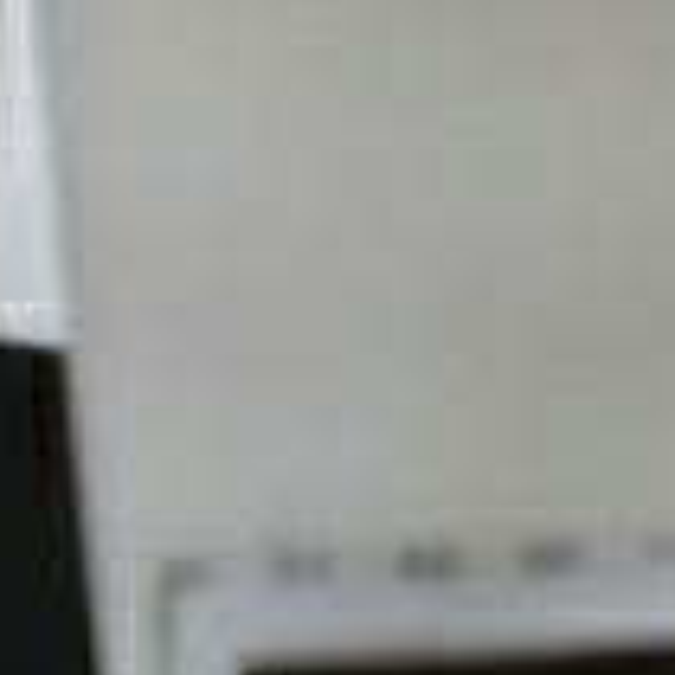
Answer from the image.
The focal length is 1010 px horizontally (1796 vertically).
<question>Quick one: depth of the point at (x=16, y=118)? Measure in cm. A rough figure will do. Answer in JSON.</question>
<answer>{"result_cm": 22}</answer>
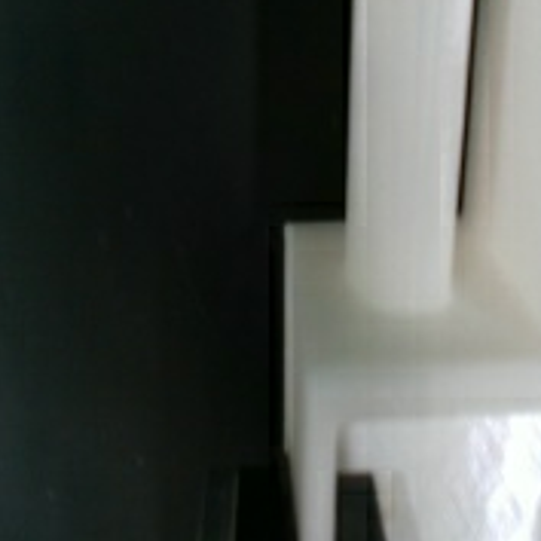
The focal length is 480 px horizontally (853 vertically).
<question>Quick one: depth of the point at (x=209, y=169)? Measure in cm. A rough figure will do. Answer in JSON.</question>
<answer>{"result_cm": 8}</answer>
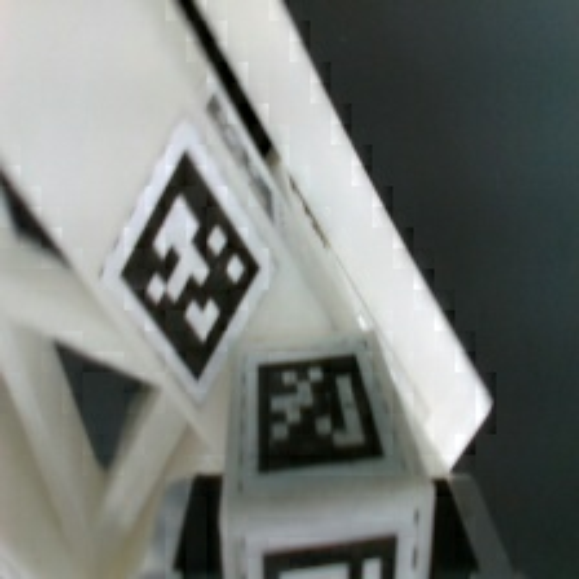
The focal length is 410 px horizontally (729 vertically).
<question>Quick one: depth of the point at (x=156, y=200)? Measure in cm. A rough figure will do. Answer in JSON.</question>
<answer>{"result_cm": 8}</answer>
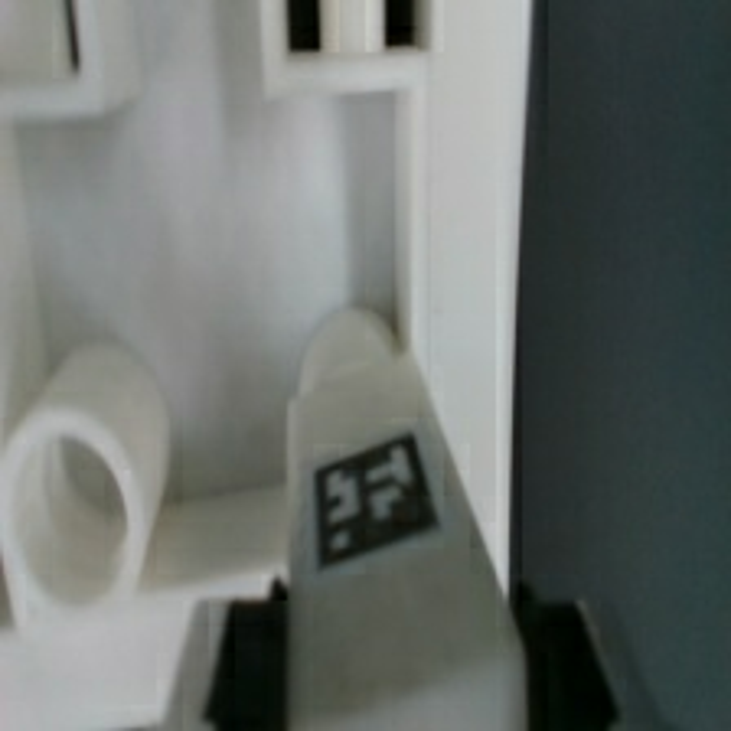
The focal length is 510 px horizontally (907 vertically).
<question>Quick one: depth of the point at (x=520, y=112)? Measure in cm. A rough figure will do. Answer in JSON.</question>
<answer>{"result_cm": 11}</answer>
